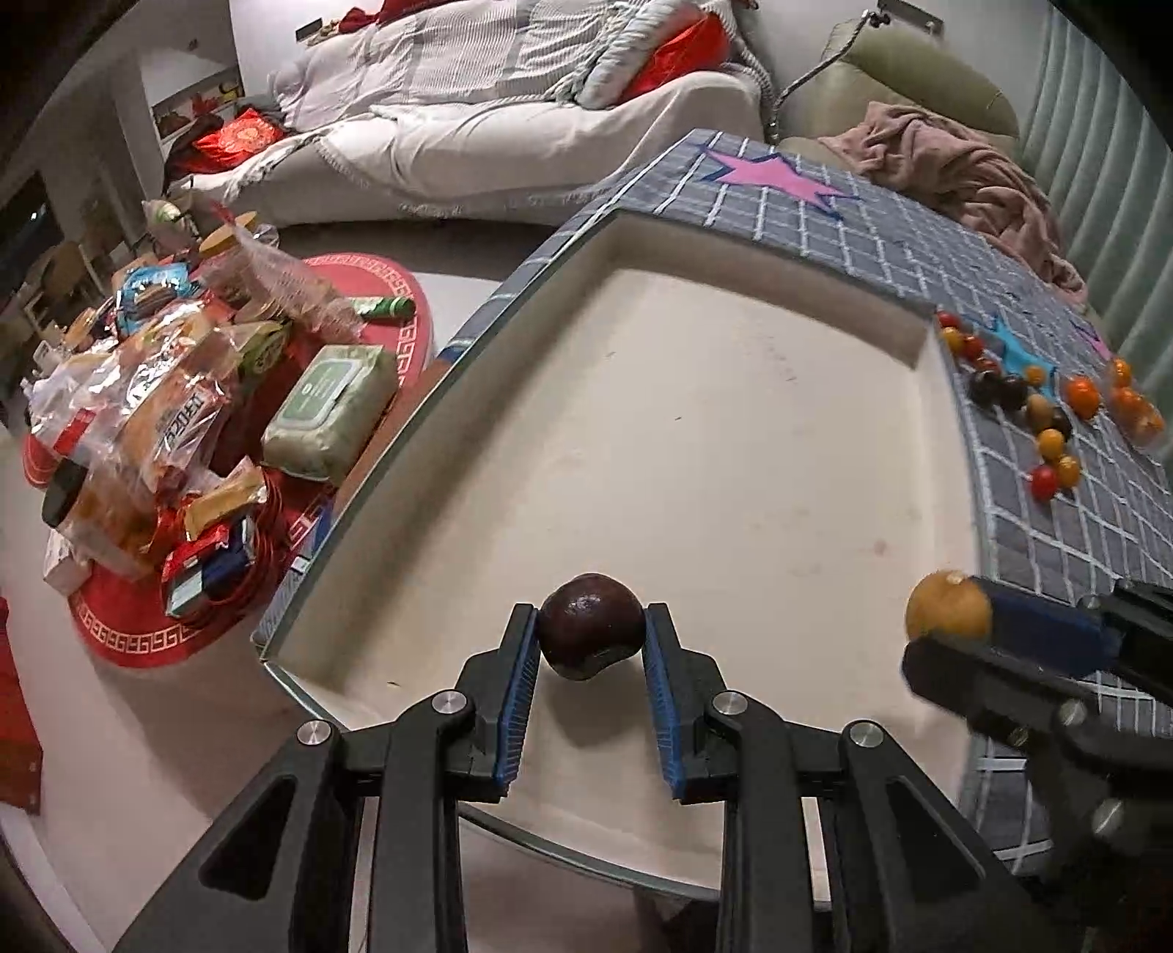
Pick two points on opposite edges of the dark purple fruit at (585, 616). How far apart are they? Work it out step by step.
True span ≈ 2.5 cm
Edge pixels: (568, 582), (611, 665)
Apparent span = √((611 − 568)² + (665 − 582)²) = 93 px
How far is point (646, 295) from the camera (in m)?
0.233
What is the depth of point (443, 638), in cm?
13.8
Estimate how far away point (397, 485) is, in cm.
14.3
